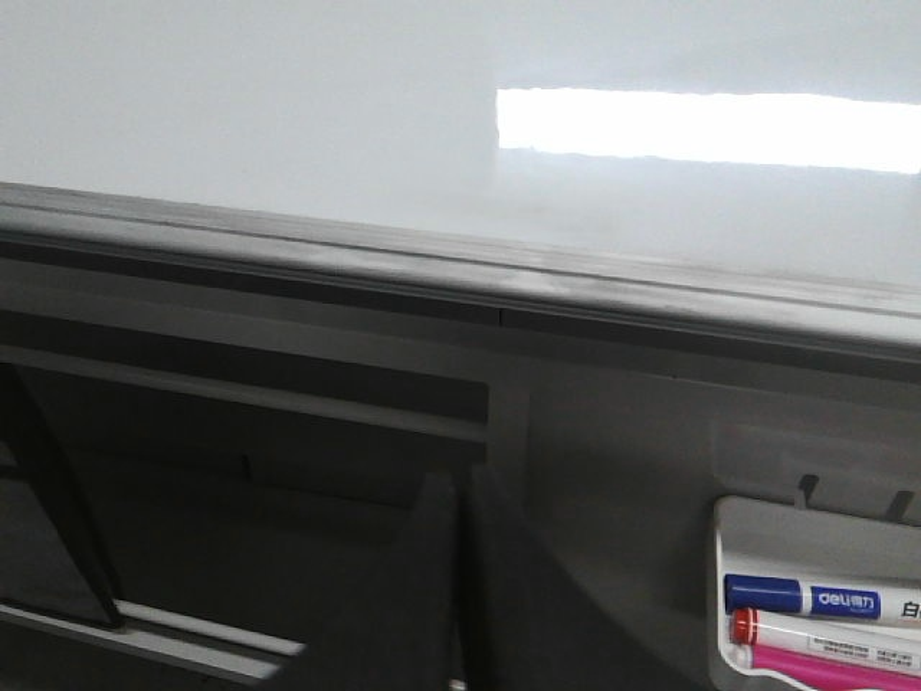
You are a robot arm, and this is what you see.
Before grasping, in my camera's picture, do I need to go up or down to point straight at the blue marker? down
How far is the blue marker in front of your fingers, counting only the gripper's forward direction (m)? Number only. 0.153
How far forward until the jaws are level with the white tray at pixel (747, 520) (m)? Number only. 0.187
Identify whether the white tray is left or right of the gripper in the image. right
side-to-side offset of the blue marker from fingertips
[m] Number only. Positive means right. +0.149
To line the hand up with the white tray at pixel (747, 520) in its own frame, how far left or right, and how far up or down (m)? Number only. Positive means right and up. [+0.137, -0.134]
